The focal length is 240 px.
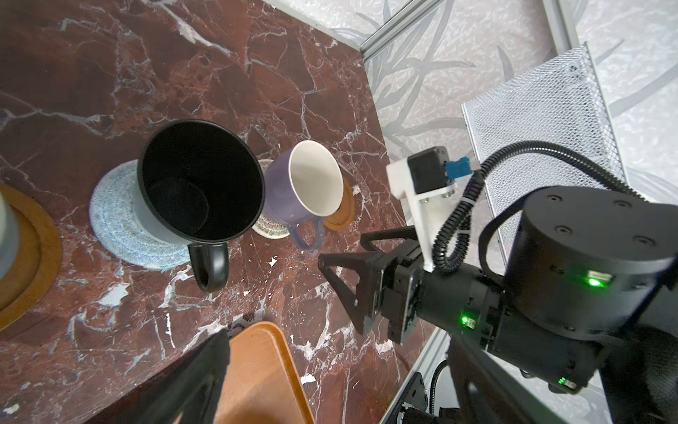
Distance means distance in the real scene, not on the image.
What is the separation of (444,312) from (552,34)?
54.0 cm

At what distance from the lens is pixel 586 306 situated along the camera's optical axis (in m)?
0.116

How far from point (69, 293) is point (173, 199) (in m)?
0.101

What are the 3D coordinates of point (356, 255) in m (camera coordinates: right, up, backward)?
(0.016, -0.036, -0.205)

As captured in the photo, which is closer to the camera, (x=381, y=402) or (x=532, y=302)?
(x=532, y=302)

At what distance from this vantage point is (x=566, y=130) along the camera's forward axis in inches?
17.29

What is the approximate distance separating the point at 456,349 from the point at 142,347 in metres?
0.261

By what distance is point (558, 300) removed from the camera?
0.123 metres

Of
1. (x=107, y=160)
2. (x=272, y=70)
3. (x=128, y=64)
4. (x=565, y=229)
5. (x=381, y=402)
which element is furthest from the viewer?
(x=381, y=402)

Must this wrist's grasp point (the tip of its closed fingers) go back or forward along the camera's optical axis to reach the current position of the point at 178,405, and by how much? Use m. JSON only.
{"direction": "back", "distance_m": 0.027}

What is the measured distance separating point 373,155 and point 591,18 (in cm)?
43.6

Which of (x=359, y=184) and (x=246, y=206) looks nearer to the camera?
(x=246, y=206)

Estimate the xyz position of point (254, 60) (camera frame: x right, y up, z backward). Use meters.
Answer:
(-0.128, 0.217, -0.367)

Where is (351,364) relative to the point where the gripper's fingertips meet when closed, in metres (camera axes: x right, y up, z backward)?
(0.023, -0.183, -0.294)

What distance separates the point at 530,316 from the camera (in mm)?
141

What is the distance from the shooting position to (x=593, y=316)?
119mm

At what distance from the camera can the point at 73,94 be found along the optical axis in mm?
213

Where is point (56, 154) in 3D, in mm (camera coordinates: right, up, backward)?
(-235, 44, -198)

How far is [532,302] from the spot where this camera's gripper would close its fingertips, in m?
0.120

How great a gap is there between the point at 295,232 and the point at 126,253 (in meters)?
0.176

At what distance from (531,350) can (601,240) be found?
85 millimetres

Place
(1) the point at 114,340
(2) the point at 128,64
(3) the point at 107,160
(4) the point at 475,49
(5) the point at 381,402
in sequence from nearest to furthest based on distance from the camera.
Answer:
(1) the point at 114,340 < (3) the point at 107,160 < (2) the point at 128,64 < (5) the point at 381,402 < (4) the point at 475,49

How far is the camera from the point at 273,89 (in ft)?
1.254

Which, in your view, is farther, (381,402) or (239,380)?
(381,402)

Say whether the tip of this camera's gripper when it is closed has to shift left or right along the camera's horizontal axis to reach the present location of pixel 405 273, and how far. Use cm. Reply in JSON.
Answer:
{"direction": "right", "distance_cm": 5.1}

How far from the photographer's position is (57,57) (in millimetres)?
210

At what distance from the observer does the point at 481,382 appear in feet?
0.240
